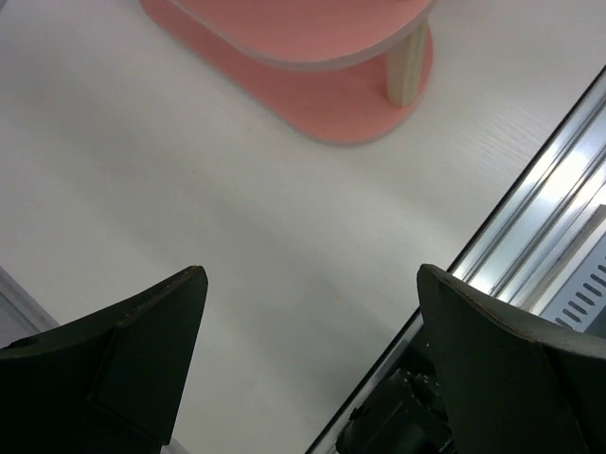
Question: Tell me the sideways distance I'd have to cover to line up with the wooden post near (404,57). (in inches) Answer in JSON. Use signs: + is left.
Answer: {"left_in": -2.8}

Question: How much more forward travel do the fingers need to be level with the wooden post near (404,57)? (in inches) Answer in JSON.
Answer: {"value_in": 7.8}

